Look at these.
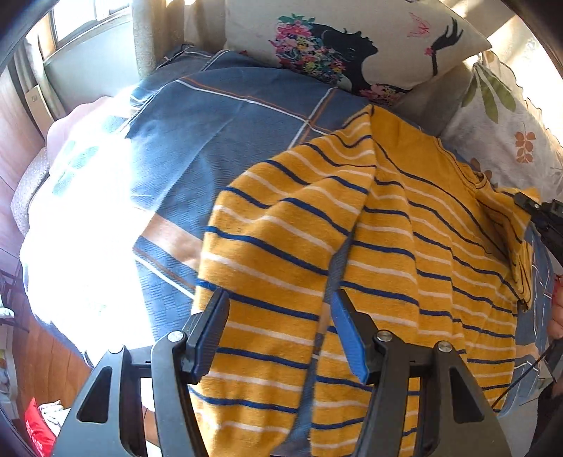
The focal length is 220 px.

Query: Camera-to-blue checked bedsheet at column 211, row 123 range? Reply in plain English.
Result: Around 22.4 centimeters.
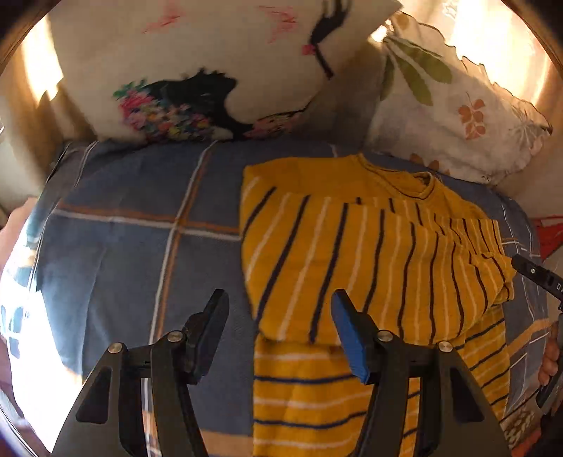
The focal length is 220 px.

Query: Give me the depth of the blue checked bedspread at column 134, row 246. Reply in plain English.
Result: I'd say 18.9 centimeters.
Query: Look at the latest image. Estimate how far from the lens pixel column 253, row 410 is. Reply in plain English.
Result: It's about 13.6 centimeters away.
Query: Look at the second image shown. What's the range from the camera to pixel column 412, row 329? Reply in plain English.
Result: It's roughly 16.8 centimeters from the lens.
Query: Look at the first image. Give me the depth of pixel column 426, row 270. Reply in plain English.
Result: It's about 18.0 centimeters away.
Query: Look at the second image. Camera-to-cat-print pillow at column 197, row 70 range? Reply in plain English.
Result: 15.1 centimeters.
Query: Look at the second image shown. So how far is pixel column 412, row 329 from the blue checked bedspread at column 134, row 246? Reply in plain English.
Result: They're about 29.3 centimeters apart.
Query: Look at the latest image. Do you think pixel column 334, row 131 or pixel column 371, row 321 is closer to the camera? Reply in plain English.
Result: Pixel column 371, row 321 is closest.
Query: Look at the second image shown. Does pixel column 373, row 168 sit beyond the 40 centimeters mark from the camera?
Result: no
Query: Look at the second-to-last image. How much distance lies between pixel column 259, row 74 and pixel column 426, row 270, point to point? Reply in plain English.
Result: The distance is about 33.9 centimeters.
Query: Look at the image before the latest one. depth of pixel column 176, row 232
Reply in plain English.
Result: I'd estimate 17.4 centimeters.
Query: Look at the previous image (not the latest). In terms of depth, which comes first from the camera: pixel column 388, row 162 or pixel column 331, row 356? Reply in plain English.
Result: Going with pixel column 331, row 356.
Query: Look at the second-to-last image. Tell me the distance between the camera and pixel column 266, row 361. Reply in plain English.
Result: Depth: 13.7 centimeters.
